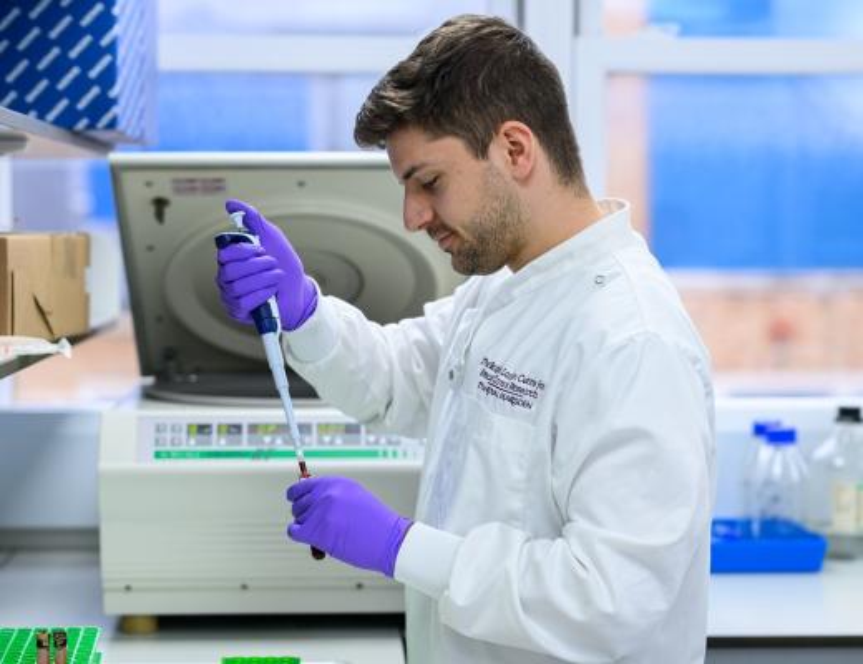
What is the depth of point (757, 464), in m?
2.520
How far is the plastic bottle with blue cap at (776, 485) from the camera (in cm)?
249.0
